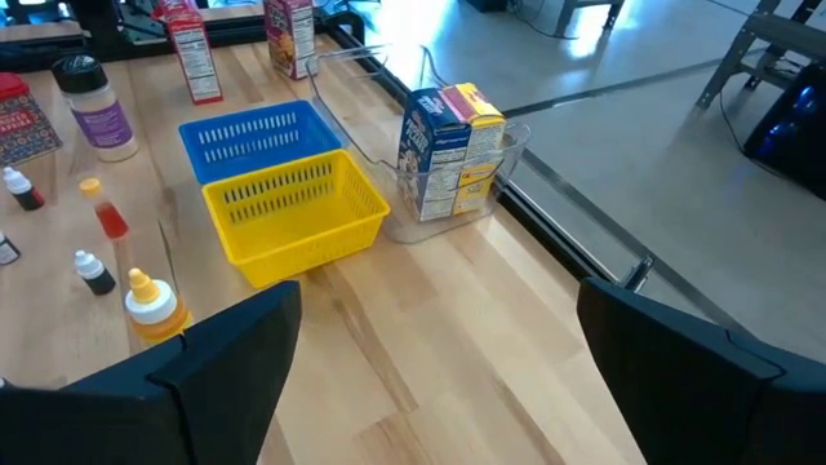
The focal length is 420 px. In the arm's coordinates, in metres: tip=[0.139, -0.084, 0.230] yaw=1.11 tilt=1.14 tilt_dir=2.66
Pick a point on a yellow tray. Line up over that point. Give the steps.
Yellow tray: at (300, 212)
Spot straight below the gripper: below the image
Gap right in the image ≈ -0.120 m
Gap up in the image ≈ 0.281 m
Image right, in the arm's axes = (cos(yaw), sin(yaw)) = (cos(1.11), sin(1.11)) = (0.445, 0.896)
Image up, in the arm's axes = (-sin(yaw), cos(yaw)) = (-0.896, 0.445)
Move = gap right × image right + gap up × image up = -0.120 × (0.445, 0.896) + 0.281 × (-0.896, 0.445) = (-0.305, 0.018) m
New position = tip + move = (0.139, -0.084) + (-0.305, 0.018) = (-0.166, -0.066) m
Distance to move = √((-0.305)² + 0.018²) = 0.306 m
Lined up already (within 0.02 m)? 0.306 ≥ 0.02, so no
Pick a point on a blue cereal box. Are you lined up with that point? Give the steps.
Blue cereal box: at (436, 131)
Spot straight below the gripper: below the image
Gap right in the image ≈ 0.019 m
Gap up in the image ≈ 0.274 m
Image right, in the arm's axes = (cos(yaw), sin(yaw)) = (cos(1.11), sin(1.11)) = (0.445, 0.896)
Image up, in the arm's axes = (-sin(yaw), cos(yaw)) = (-0.896, 0.445)
Move = gap right × image right + gap up × image up = 0.019 × (0.445, 0.896) + 0.274 × (-0.896, 0.445) = (-0.237, 0.139) m
New position = tip + move = (0.139, -0.084) + (-0.237, 0.139) = (-0.098, 0.055) m
Distance to move = √((-0.237)² + 0.139²) = 0.275 m
Lined up (within 0.02 m)? 0.275 ≥ 0.02, so no
